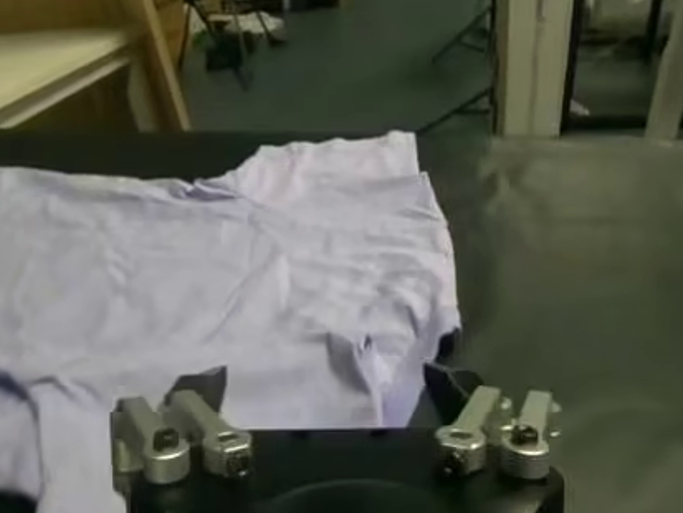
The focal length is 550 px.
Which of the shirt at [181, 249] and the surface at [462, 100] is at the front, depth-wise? the shirt at [181, 249]
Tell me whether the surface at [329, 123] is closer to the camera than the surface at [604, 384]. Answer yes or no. no
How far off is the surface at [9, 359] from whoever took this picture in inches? 12.4 inches
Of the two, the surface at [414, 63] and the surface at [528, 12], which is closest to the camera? the surface at [528, 12]
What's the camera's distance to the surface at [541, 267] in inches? 13.9 inches
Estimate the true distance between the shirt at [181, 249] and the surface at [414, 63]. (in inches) 121.1 inches
